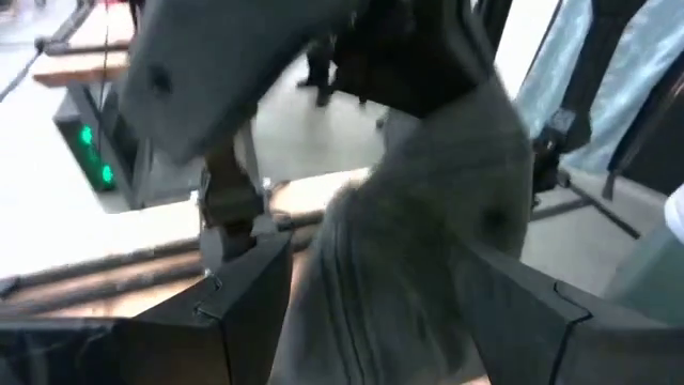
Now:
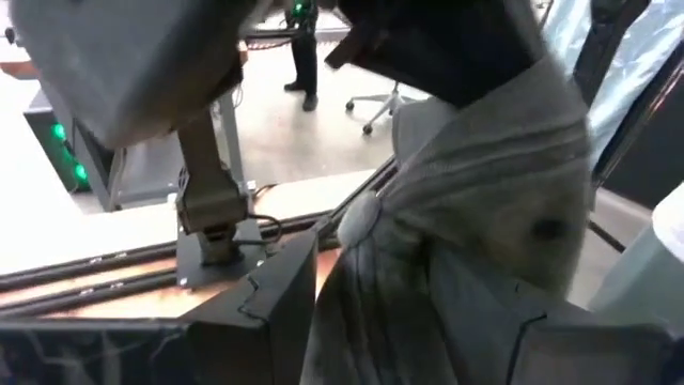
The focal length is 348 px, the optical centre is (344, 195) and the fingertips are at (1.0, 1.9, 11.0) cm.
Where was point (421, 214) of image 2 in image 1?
[390, 208]
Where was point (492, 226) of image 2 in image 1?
[449, 215]
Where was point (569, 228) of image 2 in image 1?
[511, 218]
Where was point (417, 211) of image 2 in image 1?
[386, 205]
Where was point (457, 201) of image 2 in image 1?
[419, 196]
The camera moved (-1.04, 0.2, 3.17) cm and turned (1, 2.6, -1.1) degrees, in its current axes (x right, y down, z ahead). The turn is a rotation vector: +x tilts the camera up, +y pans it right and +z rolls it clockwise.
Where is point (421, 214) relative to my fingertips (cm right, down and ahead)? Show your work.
Match in image 1: (390, 208)
Lens distortion: small
With the camera's turn undone = (390, 208) rotated by (-1, -2.6, 1.1) degrees = (374, 215)
Parallax in x = 374 − 421 = -47 px
Pixels from centre = 374 − 344 = 30 px
Depth = (focal length × move right − pixels from centre × move ahead) / parallax = (348 × (-1.04) − 30 × 3.17) / (-47) = (-361.92 − 95.1) / (-47) = -457.02 / (-47) = 9.7 cm
Right of the camera = (x − centre x) × depth / focal length = (421 − 344) × 9.7 / 348 = 2.1 cm
Down from the camera = (y − centre y) × depth / focal length = (214 − 195) × 9.7 / 348 = 0.5 cm
From the fingertips = (right, down, depth) − fingertips = (2.1, 0.5, 9.7) − (1.0, 1.9, 11.0) = (1.1, -1.4, -1.3) cm
Between the fingers? maybe
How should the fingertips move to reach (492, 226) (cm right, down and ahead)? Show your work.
Match in image 1: (449, 215)
Lens distortion: small
With the camera's turn undone = (449, 215) rotated by (-1, -2.6, 1.1) degrees = (432, 223)
Parallax in x = 432 − 492 = -60 px
Pixels from centre = 432 − 344 = 88 px
Depth = (focal length × move right − pixels from centre × move ahead) / parallax = (348 × (-1.04) − 88 × 3.17) / (-60) = (-361.92 − 278.96) / (-60) = -640.88 / (-60) = 10.7 cm
Right of the camera = (x − centre x) × depth / focal length = (492 − 344) × 10.7 / 348 = 4.6 cm
Down from the camera = (y − centre y) × depth / focal length = (226 − 195) × 10.7 / 348 = 1.0 cm
From the fingertips = (right, down, depth) − fingertips = (4.6, 1.0, 10.7) − (1.0, 1.9, 11.0) = (3.6, -0.9, -0.3) cm
Between the fingers? maybe
